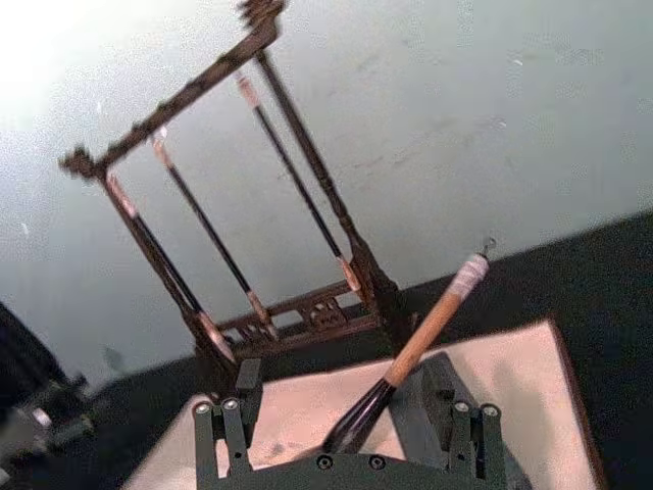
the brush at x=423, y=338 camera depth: 0.296 metres
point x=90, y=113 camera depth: 0.615 metres
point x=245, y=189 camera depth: 0.589 metres
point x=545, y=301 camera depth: 0.391 metres
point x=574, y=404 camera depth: 0.273 metres
